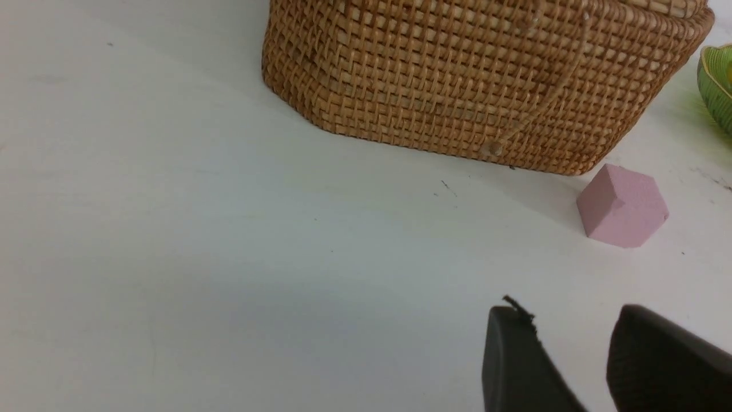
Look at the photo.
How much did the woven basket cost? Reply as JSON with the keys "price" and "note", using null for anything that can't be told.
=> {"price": null, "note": "The photo doesn't show what the basket cost."}
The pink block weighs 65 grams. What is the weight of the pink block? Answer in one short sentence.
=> The pink block weighs 65 grams.
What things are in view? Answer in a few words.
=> Woven basket, pink block, green object, gripper fingers, tabletop
Which object lies further away from the lens, the point at (115,149) or the pink cube at (622,206)?
=> pink cube at (622,206)
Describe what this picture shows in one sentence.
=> A camera above dark gripper fingers looks at a pale tabletop with a brown woven basket, a small pink block and part of a green object at the right edge.
